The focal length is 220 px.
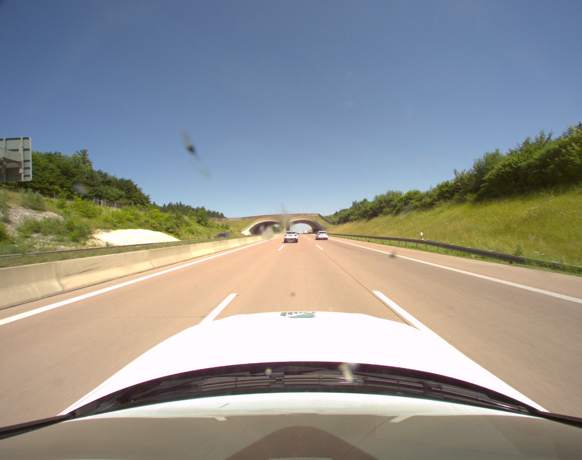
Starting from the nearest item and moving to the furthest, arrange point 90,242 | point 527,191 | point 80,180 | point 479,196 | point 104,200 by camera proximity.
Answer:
point 527,191 → point 479,196 → point 90,242 → point 80,180 → point 104,200

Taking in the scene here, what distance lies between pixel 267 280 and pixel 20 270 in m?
5.74

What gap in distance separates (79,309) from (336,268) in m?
7.31

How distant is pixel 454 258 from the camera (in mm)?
10897

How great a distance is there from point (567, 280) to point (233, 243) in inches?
803

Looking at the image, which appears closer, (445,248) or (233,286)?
(233,286)

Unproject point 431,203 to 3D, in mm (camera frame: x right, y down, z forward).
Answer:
(20341, -3651, 32495)

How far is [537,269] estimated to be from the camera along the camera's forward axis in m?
7.68

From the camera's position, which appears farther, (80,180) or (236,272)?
(80,180)

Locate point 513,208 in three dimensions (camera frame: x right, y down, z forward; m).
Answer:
(16.73, -1.53, 16.68)

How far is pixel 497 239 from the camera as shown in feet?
45.9

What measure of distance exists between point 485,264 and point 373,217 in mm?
47840

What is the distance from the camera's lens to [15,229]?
89.2ft

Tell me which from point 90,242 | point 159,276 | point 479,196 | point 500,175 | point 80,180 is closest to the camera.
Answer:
point 159,276

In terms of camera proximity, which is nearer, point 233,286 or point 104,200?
point 233,286

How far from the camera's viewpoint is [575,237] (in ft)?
34.2

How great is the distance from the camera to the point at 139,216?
56502mm

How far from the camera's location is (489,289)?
17.5ft

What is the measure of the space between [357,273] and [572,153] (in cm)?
2147

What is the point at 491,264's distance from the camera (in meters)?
9.06

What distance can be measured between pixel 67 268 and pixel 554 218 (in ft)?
75.0

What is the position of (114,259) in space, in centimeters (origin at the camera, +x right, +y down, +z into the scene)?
(-627, 104, 755)

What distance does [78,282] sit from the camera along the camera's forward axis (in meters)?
6.11
